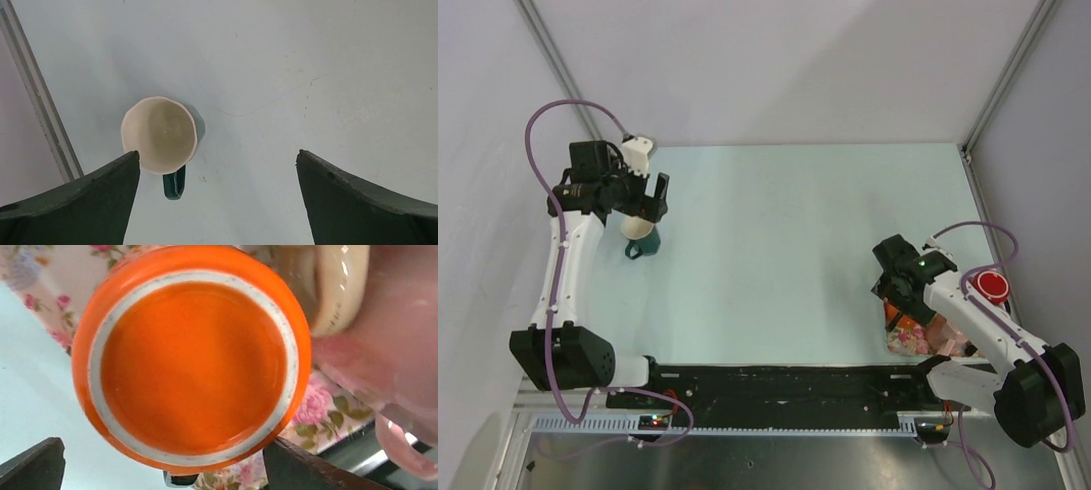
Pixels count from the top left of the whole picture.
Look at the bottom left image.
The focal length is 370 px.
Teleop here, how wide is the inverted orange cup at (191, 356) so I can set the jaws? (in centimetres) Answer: 7.6 cm.
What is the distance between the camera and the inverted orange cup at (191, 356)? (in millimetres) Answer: 115 mm.
